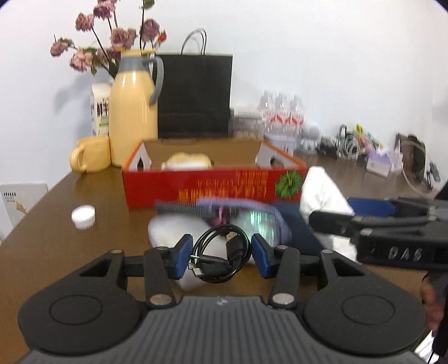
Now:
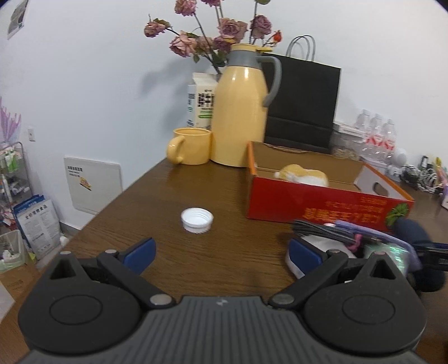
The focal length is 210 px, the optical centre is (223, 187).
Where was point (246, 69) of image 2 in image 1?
[134, 73]
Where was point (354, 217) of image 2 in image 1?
[234, 192]
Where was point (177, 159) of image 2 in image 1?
[81, 168]
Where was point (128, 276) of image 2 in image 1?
on the gripper
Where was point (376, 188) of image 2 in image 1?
[273, 162]
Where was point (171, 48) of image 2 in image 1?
[71, 65]
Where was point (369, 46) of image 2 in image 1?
[270, 29]
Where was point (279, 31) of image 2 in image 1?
[164, 31]
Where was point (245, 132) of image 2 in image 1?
[137, 132]
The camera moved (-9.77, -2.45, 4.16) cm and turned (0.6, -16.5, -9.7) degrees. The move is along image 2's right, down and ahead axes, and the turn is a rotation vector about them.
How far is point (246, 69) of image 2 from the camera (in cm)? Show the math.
In image 1: (134, 73)
Lens distortion: too large to triangulate
Depth by eye: about 43.5 cm
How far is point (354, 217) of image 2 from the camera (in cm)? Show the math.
In image 1: (234, 192)
Lens distortion: too large to triangulate
Depth by eye: about 29.2 cm
